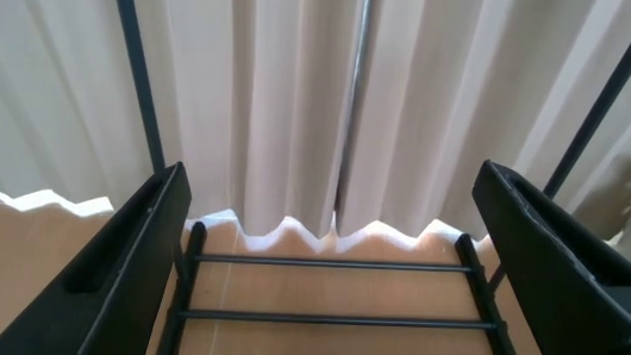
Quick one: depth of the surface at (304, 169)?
103.0 cm.
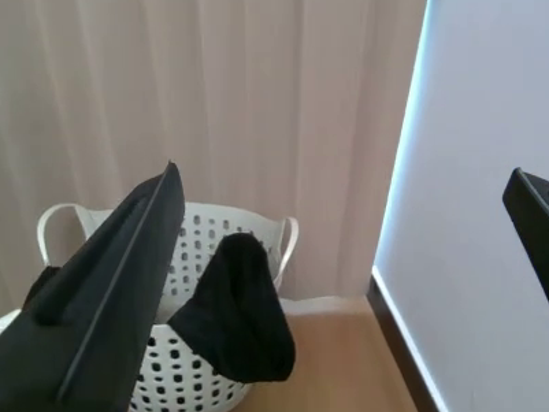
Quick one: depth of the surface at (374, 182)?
100.4 cm.
